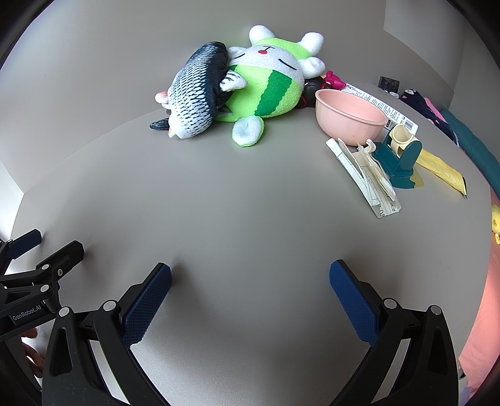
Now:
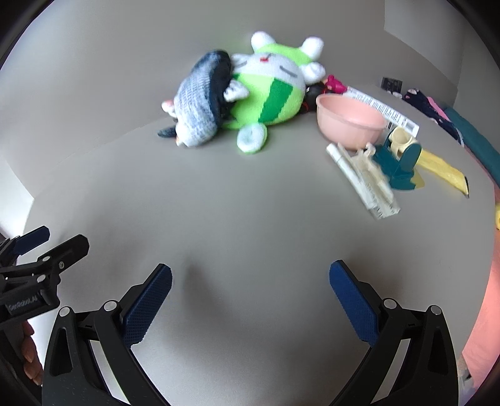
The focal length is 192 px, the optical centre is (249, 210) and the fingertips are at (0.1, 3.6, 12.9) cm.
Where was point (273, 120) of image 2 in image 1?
[271, 113]
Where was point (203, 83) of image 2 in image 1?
[199, 73]
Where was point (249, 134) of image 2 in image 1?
[245, 127]
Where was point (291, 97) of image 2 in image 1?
[289, 91]
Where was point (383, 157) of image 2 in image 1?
[382, 155]
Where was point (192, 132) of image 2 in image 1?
[185, 124]
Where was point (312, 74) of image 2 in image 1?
[311, 68]
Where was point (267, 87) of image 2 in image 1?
[265, 78]
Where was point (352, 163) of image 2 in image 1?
[353, 159]
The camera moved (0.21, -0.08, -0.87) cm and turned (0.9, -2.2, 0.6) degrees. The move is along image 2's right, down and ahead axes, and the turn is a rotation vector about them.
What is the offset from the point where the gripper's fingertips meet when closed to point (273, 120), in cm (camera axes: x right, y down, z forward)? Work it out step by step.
Same point in image 1: (271, 113)
Lens distortion: small
With the camera's turn undone = (271, 113) rotated by (-0.9, 2.2, -0.6) degrees = (277, 116)
Shift in x = 277 − 273 = 4 px, too small to triangulate
Estimated depth ≈ 19.0 cm
Right of the camera ≈ 2.6 cm
Down from the camera ≈ -9.6 cm
From the fingertips = (right, down, depth) − fingertips = (2.6, -9.6, 19.0) − (0.1, 3.6, 12.9) = (2.5, -13.2, 6.1) cm
Between the fingers? no
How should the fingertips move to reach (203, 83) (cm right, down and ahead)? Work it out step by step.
Same point in image 1: (199, 73)
Lens distortion: too large to triangulate
Estimated depth ≈ 14.6 cm
Right of the camera ≈ -4.3 cm
Down from the camera ≈ -11.7 cm
From the fingertips = (right, down, depth) − fingertips = (-4.3, -11.7, 14.6) − (0.1, 3.6, 12.9) = (-4.4, -15.3, 1.7) cm
Between the fingers? no
